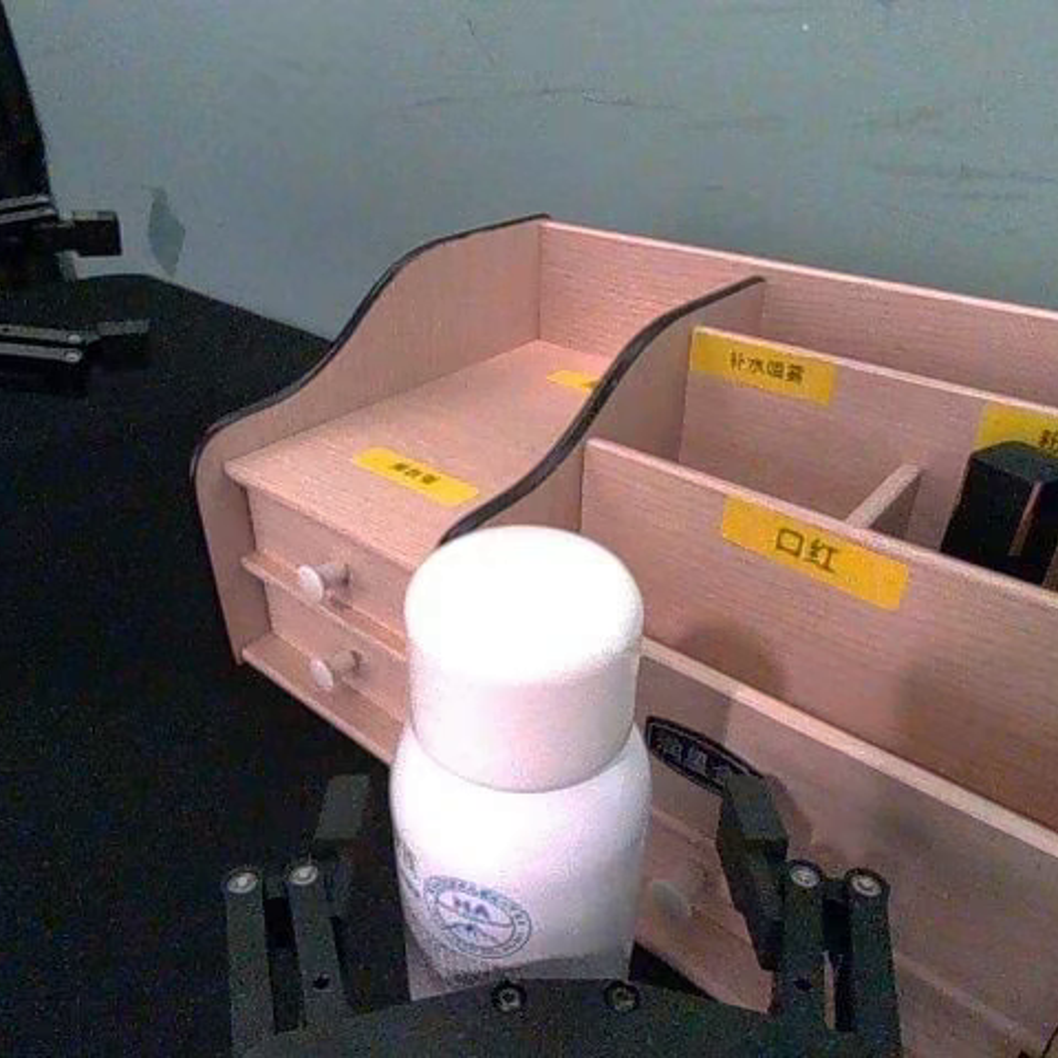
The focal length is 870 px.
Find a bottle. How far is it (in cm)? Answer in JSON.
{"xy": [519, 783], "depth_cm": 12.5}
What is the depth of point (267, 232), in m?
0.670
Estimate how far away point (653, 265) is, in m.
0.351
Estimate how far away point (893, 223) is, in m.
0.365
